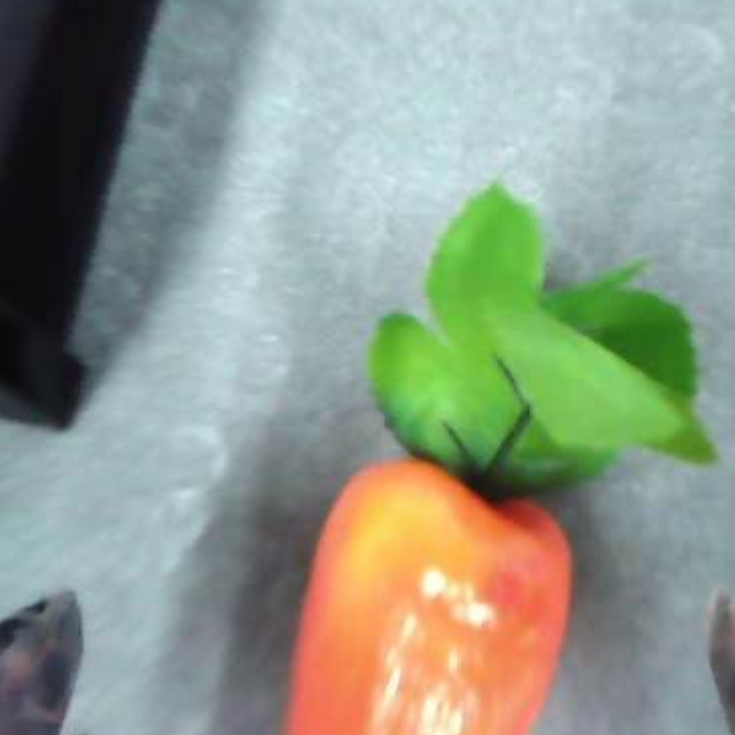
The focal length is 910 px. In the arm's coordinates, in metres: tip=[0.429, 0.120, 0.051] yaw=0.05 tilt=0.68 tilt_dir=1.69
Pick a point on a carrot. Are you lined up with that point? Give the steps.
Carrot: pixel (425, 687)
Going straight down, the gripper lands at: (399, 615)
Offset right in the image ≈ 0.004 m
Offset up in the image ≈ -0.010 m
Image right, in the arm's axes = (cos(yaw), sin(yaw)) = (cos(0.05), sin(0.05)) = (0.999, 0.050)
Image up, in the arm's axes = (-sin(yaw), cos(yaw)) = (-0.050, 0.999)
Move = offset right · image right + offset up · image up = 0.004 · (0.999, 0.050) + (-0.010) · (-0.050, 0.999) = (0.004, -0.010) m
Target = tip + move = (0.429, 0.120) + (0.004, -0.010) = (0.433, 0.110) m
Length of the move = √(0.004² + (-0.010)²) = 0.011 m
Lined up (within 0.02 m)? 0.011 < 0.02, so yes
